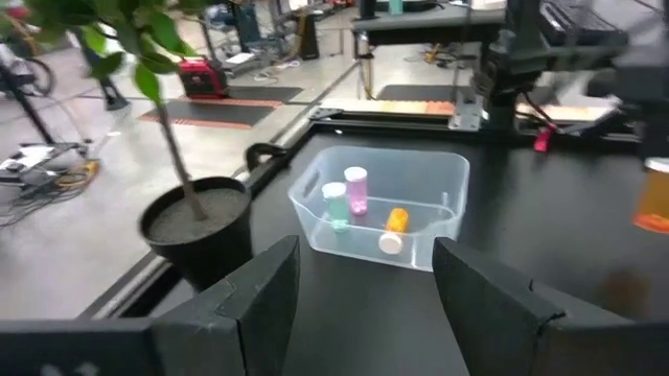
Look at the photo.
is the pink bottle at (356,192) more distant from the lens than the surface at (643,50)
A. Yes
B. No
A
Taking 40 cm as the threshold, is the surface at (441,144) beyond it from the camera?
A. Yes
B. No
A
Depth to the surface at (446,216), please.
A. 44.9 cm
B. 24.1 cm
A
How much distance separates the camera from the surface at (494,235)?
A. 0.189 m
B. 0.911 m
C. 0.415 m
C
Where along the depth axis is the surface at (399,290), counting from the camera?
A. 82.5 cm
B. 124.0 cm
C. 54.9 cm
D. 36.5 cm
D
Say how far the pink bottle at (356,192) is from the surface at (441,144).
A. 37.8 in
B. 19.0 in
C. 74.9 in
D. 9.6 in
D
